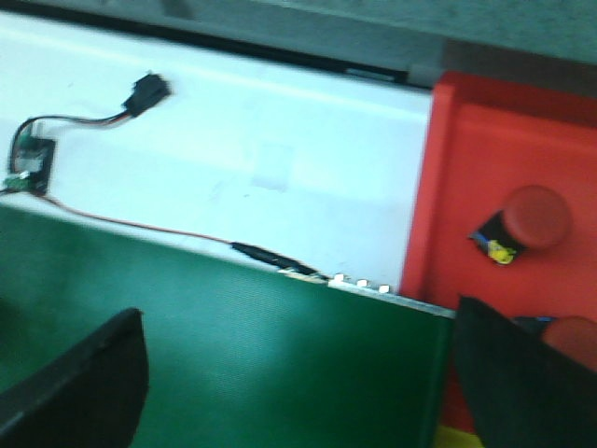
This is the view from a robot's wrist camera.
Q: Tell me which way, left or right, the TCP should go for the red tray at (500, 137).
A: Right
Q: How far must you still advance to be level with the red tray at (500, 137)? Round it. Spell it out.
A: Twenty-six centimetres
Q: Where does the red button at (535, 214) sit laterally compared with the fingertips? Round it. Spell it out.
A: Right by fourteen centimetres
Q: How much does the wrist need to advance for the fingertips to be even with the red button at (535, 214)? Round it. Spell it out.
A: Fifteen centimetres
